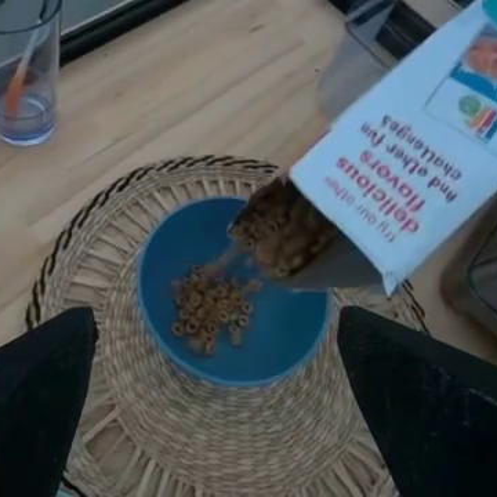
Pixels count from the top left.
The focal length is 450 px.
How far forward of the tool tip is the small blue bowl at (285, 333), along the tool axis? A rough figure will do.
Approximately 22cm
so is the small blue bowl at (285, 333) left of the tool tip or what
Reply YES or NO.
NO
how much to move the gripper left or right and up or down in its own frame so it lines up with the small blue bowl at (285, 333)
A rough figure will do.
Right by 7cm, then down by 13cm
